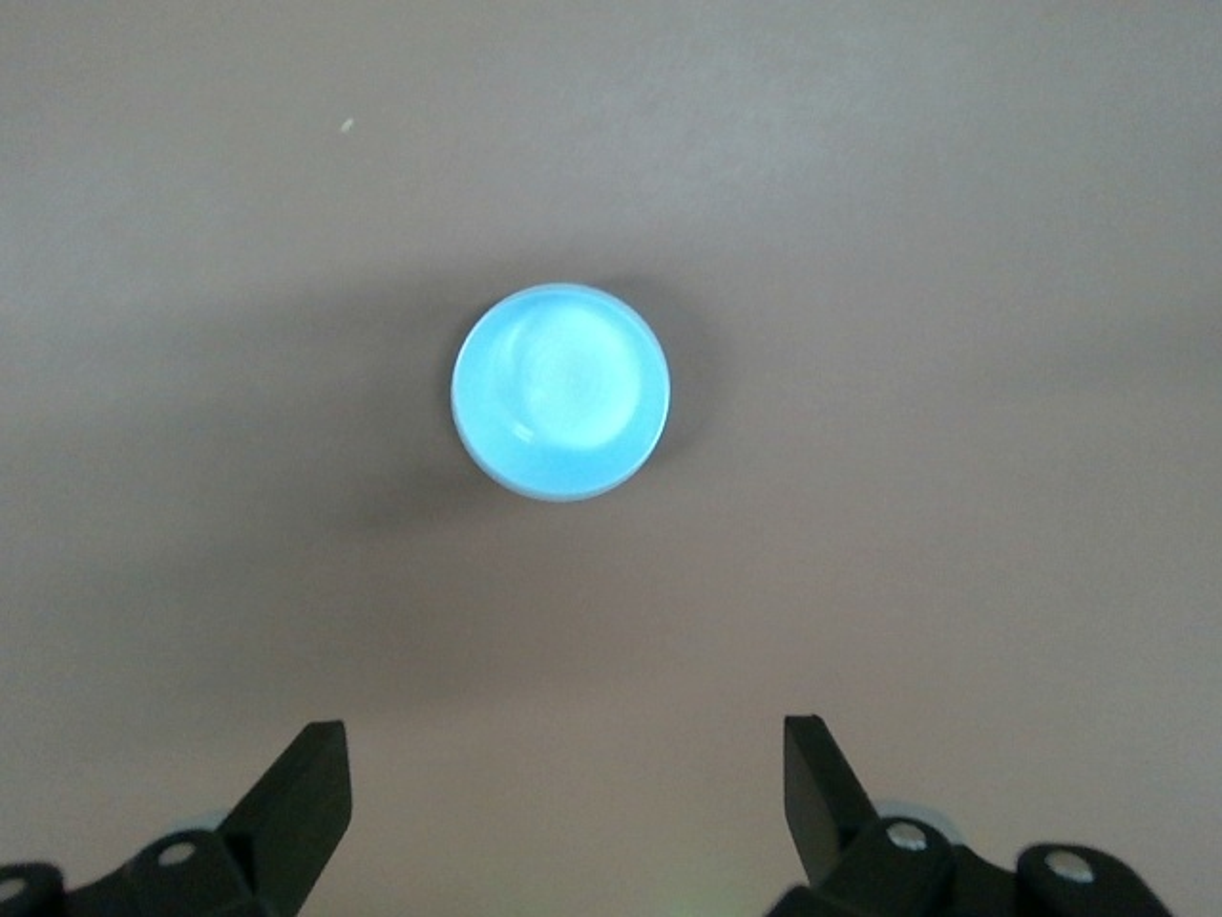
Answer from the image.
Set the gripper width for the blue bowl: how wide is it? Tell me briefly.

5.0 inches, roughly.

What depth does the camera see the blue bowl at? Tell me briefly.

About 17.8 inches.

